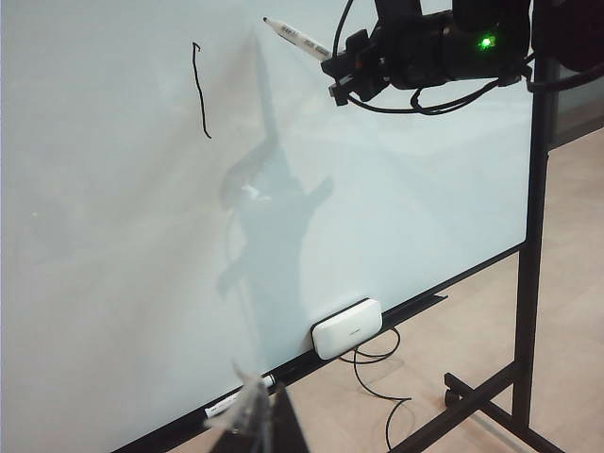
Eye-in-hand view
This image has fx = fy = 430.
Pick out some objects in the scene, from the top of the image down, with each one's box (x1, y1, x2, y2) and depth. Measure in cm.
- whiteboard: [2, 0, 530, 453]; 52.5 cm
- white whiteboard eraser: [311, 298, 382, 360]; 68.5 cm

